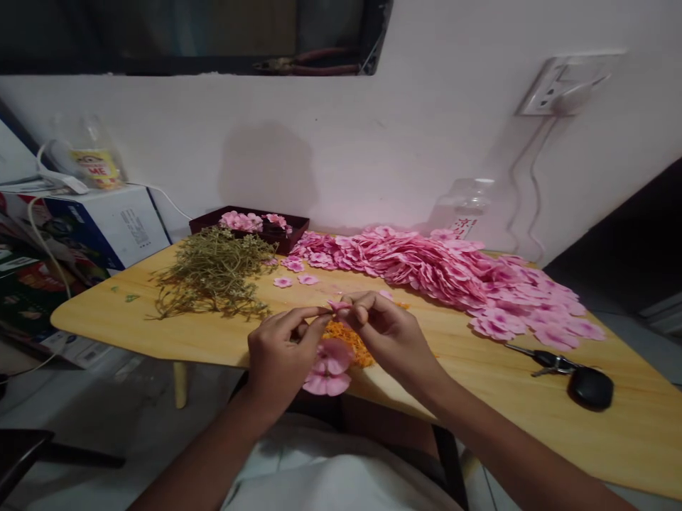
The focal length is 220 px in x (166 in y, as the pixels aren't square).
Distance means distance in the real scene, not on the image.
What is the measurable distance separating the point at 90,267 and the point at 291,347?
0.917 m

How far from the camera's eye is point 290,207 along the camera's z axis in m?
0.618

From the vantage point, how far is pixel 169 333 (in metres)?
0.284

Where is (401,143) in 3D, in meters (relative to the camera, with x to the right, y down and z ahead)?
(0.119, -0.302, 0.487)

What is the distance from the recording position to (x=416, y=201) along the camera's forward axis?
22.52 inches

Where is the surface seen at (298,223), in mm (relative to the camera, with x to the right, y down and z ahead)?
(-118, -118, 610)

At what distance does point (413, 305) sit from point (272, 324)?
0.291 m

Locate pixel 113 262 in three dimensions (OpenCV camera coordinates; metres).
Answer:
(-0.698, 0.027, 0.587)

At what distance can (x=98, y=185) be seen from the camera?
53.2cm

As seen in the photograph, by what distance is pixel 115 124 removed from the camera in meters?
0.506

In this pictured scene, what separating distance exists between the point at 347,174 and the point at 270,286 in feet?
1.265

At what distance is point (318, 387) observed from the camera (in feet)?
0.696

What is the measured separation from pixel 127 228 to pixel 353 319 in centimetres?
77.0

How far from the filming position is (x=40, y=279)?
23.01 inches

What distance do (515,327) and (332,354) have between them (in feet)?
1.035

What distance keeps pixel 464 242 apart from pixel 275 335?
45.3 cm

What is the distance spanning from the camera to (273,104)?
0.457m

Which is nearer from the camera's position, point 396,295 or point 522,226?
point 396,295

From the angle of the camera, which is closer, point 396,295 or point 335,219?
point 396,295

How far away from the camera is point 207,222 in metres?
0.512
